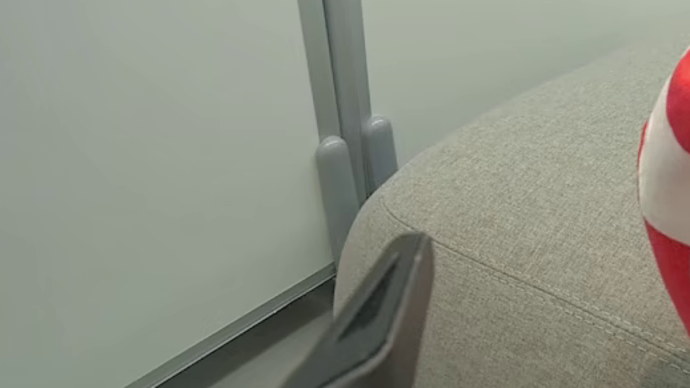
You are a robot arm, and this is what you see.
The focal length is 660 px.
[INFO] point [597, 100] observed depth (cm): 48
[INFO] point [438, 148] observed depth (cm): 49
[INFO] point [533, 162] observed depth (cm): 42
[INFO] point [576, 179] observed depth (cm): 40
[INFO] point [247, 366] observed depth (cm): 80
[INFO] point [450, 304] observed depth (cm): 39
